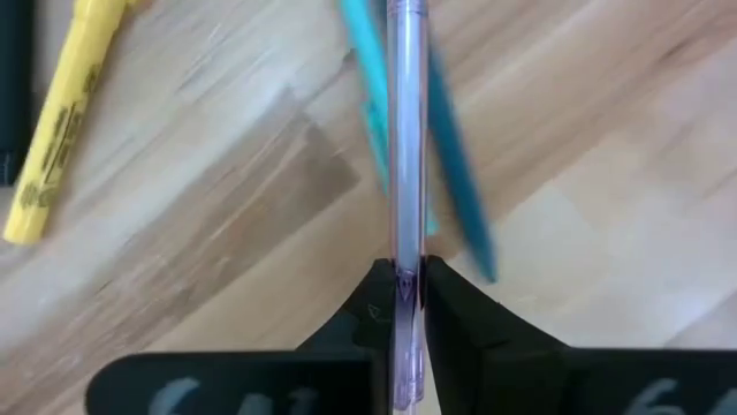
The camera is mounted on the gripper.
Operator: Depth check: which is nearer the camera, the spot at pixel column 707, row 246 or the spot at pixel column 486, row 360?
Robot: the spot at pixel column 486, row 360
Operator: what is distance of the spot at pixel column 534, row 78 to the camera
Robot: 13.3 centimetres
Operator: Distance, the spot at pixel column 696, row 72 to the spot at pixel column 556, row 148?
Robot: 6.0 centimetres
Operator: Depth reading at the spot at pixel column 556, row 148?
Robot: 13.7 centimetres
